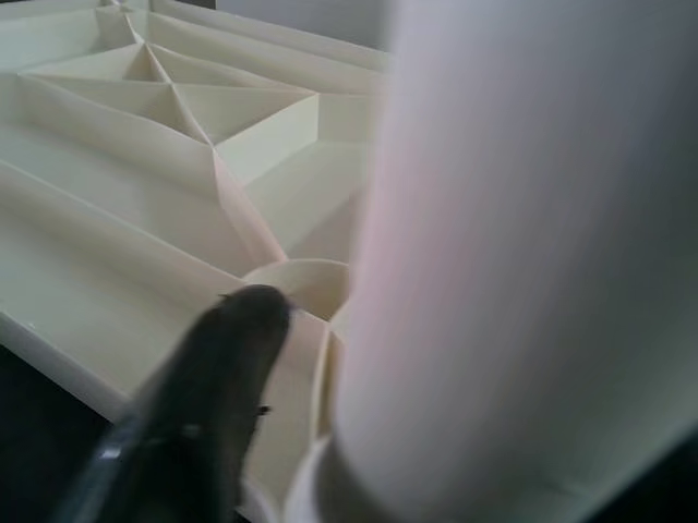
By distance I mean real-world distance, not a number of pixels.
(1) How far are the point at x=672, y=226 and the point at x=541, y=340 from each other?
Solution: 0.021 meters.
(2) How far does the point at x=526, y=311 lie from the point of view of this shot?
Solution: 0.061 meters.
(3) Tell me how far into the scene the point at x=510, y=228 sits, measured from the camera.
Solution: 0.052 meters.
